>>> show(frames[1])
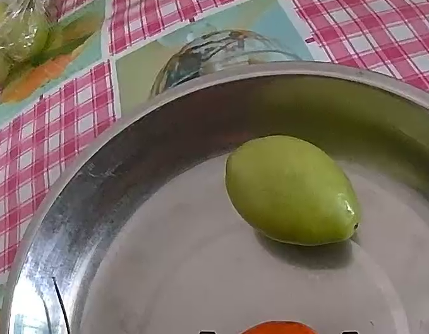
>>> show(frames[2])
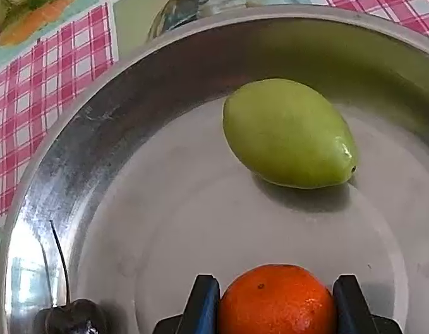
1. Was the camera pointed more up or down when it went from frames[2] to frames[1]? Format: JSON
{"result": "up"}
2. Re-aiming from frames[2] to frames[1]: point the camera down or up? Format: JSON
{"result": "up"}
